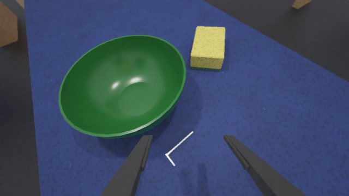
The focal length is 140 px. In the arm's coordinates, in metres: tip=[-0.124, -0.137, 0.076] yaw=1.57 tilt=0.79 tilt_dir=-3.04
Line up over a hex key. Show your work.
Hex key: at (175, 147)
Where the gripper would land, going straight down: (188, 152)
Gap right in the picture ≈ -0.019 m
Gap up in the picture ≈ 0.007 m
Picture right, in the arm's axes = (cos(yaw), sin(yaw)) = (cos(1.57), sin(1.57)) = (0.001, 1.000)
Picture up, in the arm's axes = (-sin(yaw), cos(yaw)) = (-1.000, 0.001)
Move = gap right · picture right + gap up · picture up = -0.019 · (0.001, 1.000) + 0.007 · (-1.000, 0.001) = (-0.007, -0.019) m
Goal = tip + move = (-0.124, -0.137) + (-0.007, -0.019) = (-0.131, -0.156) m
Length of the move = √((-0.007)² + (-0.019)²) = 0.02025 m
Lined up to begin with (within 0.02 m)? 0.02025 ≥ 0.02, so no
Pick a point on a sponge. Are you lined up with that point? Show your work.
Sponge: at (208, 48)
Where the gripper would land, going straight down: (188, 152)
Gap right in the picture ≈ 0.050 m
Gap up in the picture ≈ 0.183 m
Picture right, in the arm's axes = (cos(yaw), sin(yaw)) = (cos(1.57), sin(1.57)) = (0.001, 1.000)
Picture up, in the arm's axes = (-sin(yaw), cos(yaw)) = (-1.000, 0.001)
Move = gap right · picture right + gap up · picture up = 0.050 · (0.001, 1.000) + 0.183 · (-1.000, 0.001) = (-0.183, 0.050) m
Goal = tip + move = (-0.124, -0.137) + (-0.183, 0.050) = (-0.307, -0.087) m
Length of the move = √((-0.183)² + 0.050²) = 0.190 m
Lined up (within 0.02 m)? 0.190 ≥ 0.02, so no
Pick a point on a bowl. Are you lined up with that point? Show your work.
Bowl: at (123, 86)
Where the gripper would land, going straight down: (188, 152)
Gap right in the picture ≈ -0.125 m
Gap up in the picture ≈ 0.128 m
Picture right, in the arm's axes = (cos(yaw), sin(yaw)) = (cos(1.57), sin(1.57)) = (0.001, 1.000)
Picture up, in the arm's axes = (-sin(yaw), cos(yaw)) = (-1.000, 0.001)
Move = gap right · picture right + gap up · picture up = -0.125 · (0.001, 1.000) + 0.128 · (-1.000, 0.001) = (-0.128, -0.125) m
Goal = tip + move = (-0.124, -0.137) + (-0.128, -0.125) = (-0.252, -0.262) m
Length of the move = √((-0.128)² + (-0.125)²) = 0.179 m
Lined up (within 0.02 m)? 0.179 ≥ 0.02, so no
